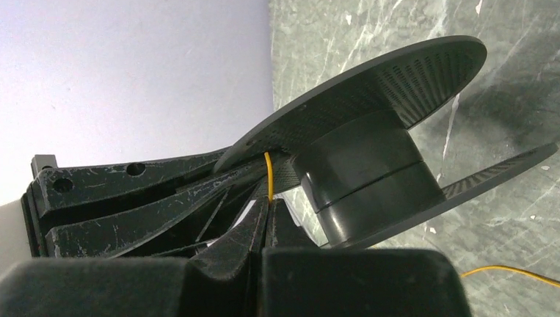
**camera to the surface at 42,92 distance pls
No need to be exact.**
About 62 centimeters.

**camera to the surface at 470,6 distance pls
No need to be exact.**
About 23 centimeters.

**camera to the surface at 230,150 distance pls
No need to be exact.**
About 17 centimeters.

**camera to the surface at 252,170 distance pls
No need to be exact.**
About 18 centimeters.

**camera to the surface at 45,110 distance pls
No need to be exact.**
About 63 centimeters.

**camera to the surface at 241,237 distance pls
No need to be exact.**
About 9 centimeters.

